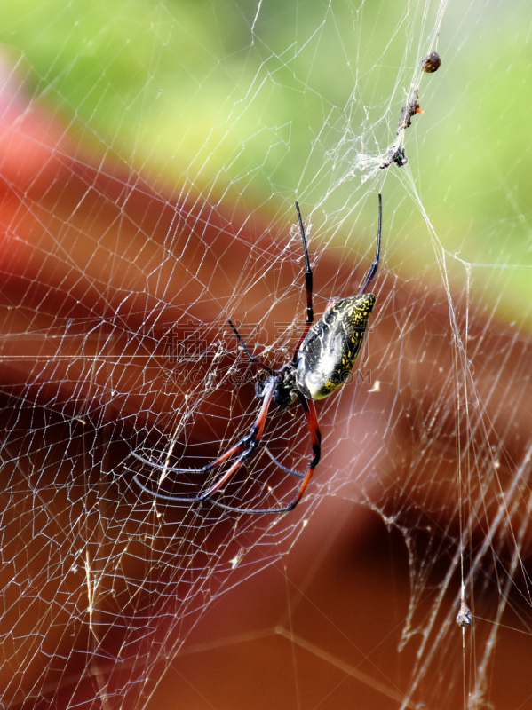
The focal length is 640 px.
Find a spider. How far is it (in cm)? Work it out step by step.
Pixel: (294, 383)
Opposite edges: (214, 503), (379, 194)
Span in pixels = √((379 − 214)² + (503 − 194)²) = 350 px
Real span ≈ 6.9 cm
Depth = focal length × real span / span in pixels = 640 × 6.9 / 350 = 12.6 cm
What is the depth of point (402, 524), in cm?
16.1
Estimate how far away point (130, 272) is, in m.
0.116
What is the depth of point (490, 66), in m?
0.176
